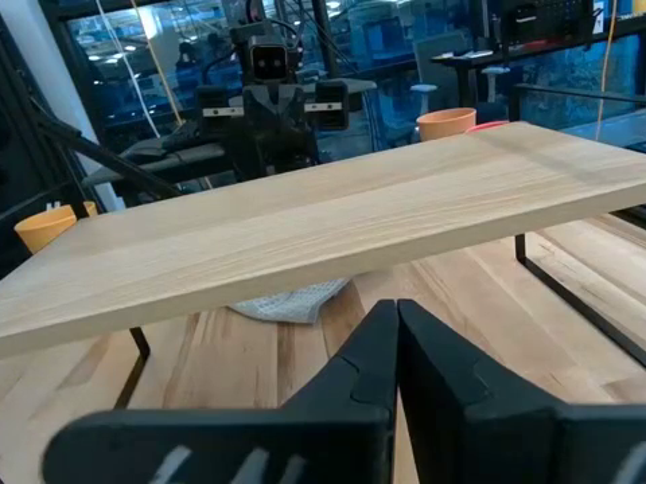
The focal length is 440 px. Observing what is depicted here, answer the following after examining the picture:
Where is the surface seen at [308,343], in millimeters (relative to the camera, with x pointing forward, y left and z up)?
(399, 12, -92)

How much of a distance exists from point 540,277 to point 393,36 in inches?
147.59

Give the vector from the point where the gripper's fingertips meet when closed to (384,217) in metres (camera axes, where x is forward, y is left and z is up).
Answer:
(0.133, -0.015, 0.033)

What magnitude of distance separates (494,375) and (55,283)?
0.257 metres

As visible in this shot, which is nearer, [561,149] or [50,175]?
[561,149]

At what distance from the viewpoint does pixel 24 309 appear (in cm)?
23.1

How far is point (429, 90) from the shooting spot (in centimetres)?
355.4

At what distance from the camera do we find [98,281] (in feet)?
0.789

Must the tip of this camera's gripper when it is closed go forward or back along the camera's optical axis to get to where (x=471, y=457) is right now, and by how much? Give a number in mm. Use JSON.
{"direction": "back", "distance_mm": 55}

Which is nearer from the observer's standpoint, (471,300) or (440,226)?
(440,226)

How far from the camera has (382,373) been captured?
0.067m

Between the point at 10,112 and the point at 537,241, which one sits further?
the point at 10,112

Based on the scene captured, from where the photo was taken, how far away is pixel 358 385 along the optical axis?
6.3 centimetres

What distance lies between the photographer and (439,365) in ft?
0.227

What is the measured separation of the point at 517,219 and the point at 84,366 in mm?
430

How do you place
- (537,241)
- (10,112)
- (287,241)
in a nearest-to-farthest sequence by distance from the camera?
(287,241) → (537,241) → (10,112)

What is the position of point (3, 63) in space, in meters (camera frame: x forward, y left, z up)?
(0.651, 0.450, 0.252)

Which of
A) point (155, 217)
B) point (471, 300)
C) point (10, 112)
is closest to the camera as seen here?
point (155, 217)

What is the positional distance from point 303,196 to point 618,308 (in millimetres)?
275

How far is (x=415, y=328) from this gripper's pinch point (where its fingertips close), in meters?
0.023

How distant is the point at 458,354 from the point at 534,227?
0.165m

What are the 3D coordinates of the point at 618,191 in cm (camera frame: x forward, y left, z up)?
(21.0, -15.1, 2.6)

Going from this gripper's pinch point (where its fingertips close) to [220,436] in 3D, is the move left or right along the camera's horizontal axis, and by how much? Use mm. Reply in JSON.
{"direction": "left", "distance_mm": 28}

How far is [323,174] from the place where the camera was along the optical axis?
0.347m

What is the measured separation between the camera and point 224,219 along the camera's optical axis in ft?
0.948

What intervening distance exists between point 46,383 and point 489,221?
1.440ft

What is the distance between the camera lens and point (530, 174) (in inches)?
9.98
